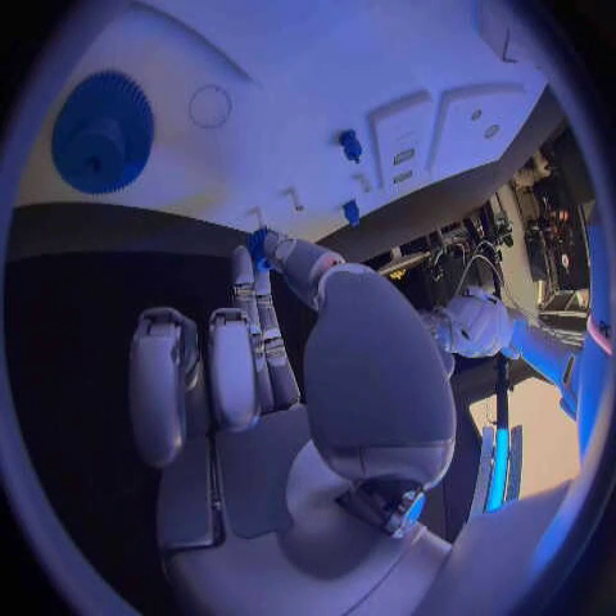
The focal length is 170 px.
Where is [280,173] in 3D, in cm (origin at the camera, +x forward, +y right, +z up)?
(13.2, -2.0, 9.3)

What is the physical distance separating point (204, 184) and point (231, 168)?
0.94 inches

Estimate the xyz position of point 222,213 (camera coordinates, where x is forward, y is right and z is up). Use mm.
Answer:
(152, -81, 75)

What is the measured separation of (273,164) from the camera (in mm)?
120

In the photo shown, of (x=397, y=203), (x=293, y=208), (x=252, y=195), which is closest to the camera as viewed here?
(x=252, y=195)

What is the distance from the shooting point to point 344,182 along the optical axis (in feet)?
0.552

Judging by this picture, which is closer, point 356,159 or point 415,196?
point 356,159

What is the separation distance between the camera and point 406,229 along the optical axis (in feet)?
1.307

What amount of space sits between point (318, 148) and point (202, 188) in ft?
0.317

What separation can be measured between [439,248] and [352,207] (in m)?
1.255

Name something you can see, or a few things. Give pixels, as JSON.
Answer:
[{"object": "blue gear", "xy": [104, 132]}]

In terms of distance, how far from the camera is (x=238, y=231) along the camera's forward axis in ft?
0.655

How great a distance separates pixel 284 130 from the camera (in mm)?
93

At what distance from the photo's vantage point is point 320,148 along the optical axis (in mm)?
117

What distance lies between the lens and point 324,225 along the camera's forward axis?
25.9 centimetres

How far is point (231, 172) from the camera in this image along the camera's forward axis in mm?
111

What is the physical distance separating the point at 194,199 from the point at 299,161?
0.092 meters

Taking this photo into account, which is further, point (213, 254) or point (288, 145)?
point (213, 254)
